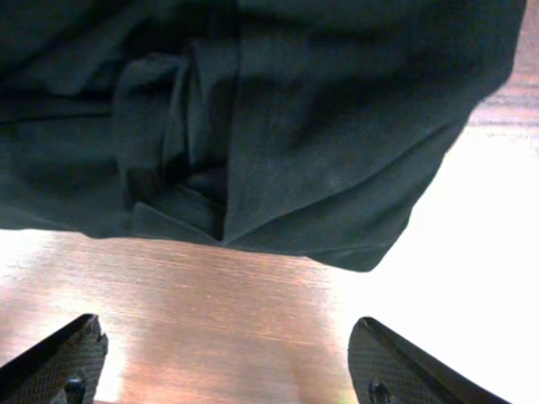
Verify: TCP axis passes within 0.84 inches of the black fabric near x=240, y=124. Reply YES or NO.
NO
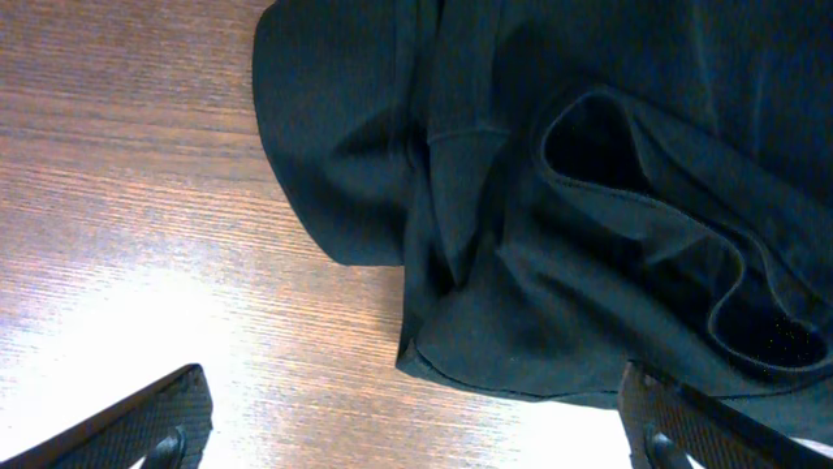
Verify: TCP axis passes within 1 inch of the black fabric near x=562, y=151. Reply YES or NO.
NO
